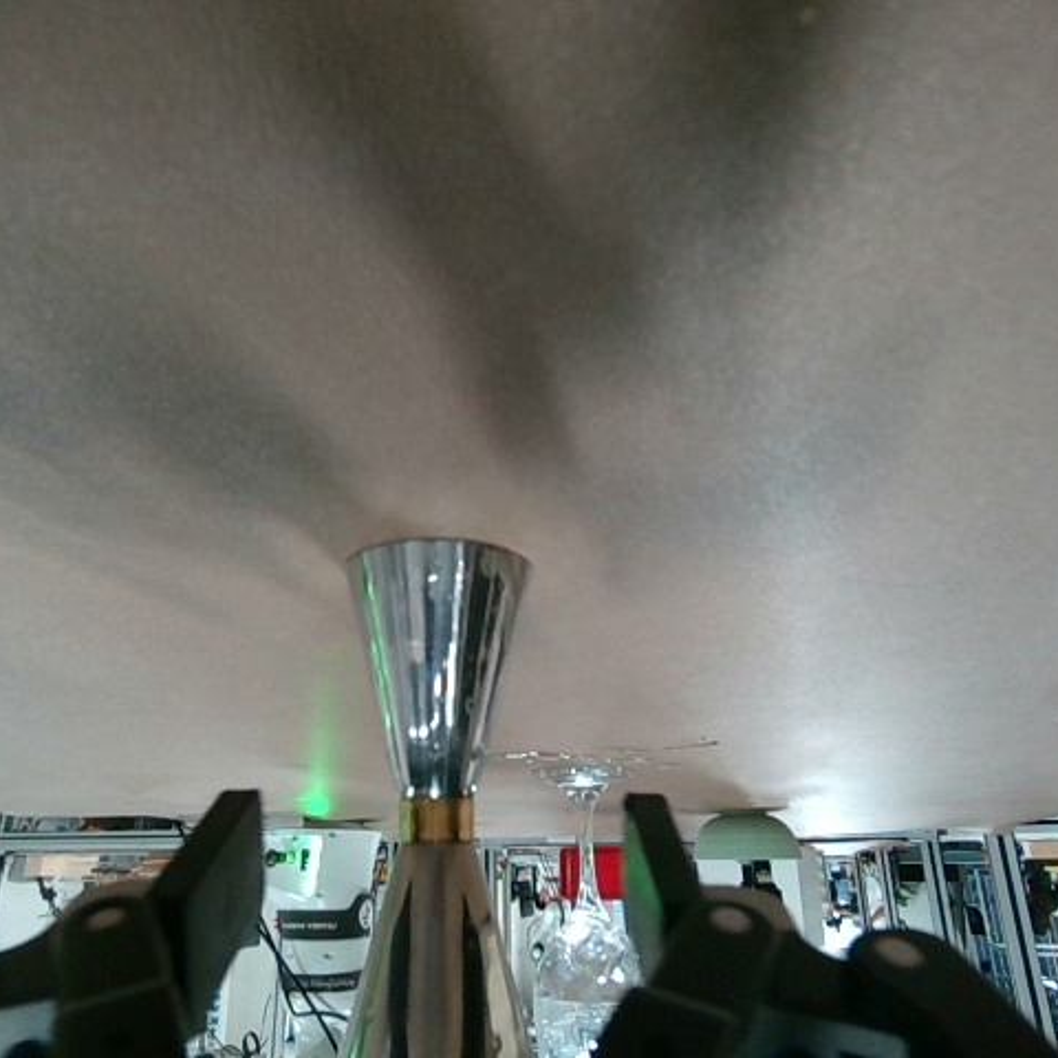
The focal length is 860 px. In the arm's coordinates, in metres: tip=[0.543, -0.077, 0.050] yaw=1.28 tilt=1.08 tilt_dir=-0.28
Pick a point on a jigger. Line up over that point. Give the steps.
Jigger: pixel (435, 600)
Going straight down, the gripper lands at: (440, 856)
Error right in the image ~ -0.001 m
Error up in the image ~ 0.012 m
Image right, in the arm's axes = (cos(yaw), sin(yaw)) = (cos(1.28), sin(1.28)) = (0.287, 0.958)
Image up, in the arm's axes = (-sin(yaw), cos(yaw)) = (-0.958, 0.287)
Move = error right * image right + error up * image up = -0.001 * (0.287, 0.958) + 0.012 * (-0.958, 0.287) = (-0.012, 0.002) m
New position = tip + move = (0.543, -0.077) + (-0.012, 0.002) = (0.531, -0.075) m
Distance to move = sqrt((-0.012)**2 + 0.002**2) = 0.012 m
Already lined up (within 0.02 m)? 0.012 < 0.02, so yes
